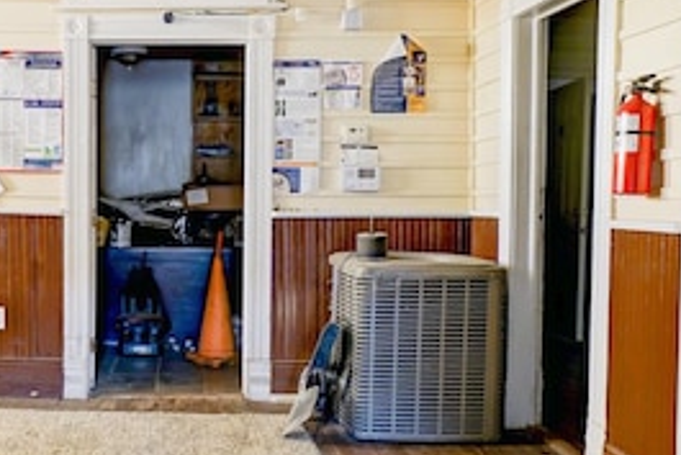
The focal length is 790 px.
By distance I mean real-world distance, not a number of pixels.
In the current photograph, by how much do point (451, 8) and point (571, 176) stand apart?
185 cm

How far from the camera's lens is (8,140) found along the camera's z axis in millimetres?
3958

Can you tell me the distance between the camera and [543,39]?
403 cm

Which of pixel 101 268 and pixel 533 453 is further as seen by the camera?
pixel 101 268

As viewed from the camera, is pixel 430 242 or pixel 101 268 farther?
pixel 101 268

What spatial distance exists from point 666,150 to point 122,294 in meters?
3.67

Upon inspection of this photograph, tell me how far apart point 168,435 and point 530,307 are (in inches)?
71.6

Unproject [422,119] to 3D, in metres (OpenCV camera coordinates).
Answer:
(0.40, -0.57, 4.42)

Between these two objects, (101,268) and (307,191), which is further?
(101,268)

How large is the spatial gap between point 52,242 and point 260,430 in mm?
1468

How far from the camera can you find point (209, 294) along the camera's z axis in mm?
5344

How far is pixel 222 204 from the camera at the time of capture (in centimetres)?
598

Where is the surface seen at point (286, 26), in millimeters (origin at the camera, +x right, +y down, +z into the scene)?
(-302, -1062, 4238)

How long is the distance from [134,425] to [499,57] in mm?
2508

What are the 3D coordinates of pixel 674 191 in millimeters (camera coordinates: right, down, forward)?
(1034, -118, 2892)

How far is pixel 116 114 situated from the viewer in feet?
20.9

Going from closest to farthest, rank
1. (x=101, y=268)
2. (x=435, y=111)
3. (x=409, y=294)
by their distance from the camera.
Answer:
(x=409, y=294), (x=435, y=111), (x=101, y=268)

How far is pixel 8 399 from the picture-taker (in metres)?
3.97

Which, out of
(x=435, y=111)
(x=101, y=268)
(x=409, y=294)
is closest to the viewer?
(x=409, y=294)

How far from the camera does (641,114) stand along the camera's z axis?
295 cm

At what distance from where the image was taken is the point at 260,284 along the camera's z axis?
4266 mm

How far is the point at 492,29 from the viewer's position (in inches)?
167

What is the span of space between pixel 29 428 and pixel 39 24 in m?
2.09
